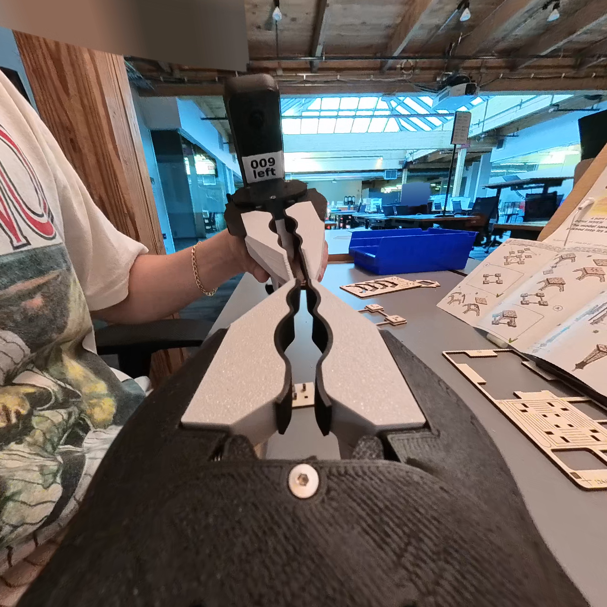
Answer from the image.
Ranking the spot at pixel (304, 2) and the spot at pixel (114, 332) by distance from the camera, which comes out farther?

The spot at pixel (304, 2)

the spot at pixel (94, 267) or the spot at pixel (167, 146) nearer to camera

The spot at pixel (94, 267)

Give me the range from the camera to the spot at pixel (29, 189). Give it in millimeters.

~209 mm

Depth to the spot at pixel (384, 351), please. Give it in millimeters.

~85 mm

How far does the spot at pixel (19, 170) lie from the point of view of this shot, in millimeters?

~204 mm

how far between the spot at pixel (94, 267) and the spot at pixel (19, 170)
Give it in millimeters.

~130 mm

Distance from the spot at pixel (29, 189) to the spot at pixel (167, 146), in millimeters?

~5993 mm

